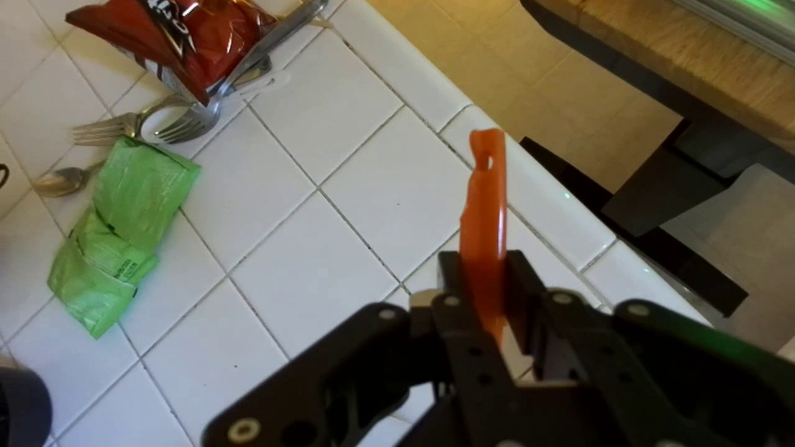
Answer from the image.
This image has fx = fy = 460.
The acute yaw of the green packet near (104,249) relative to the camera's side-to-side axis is 36°.
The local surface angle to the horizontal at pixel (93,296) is 14°.
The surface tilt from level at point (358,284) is 0°.
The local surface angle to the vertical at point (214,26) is 67°.
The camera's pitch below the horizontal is 72°.
